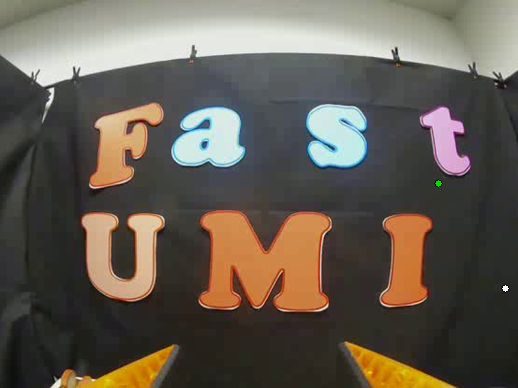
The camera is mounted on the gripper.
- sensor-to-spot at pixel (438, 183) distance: 818 millimeters
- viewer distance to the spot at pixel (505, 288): 712 millimeters
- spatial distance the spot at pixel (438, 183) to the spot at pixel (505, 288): 476 millimeters
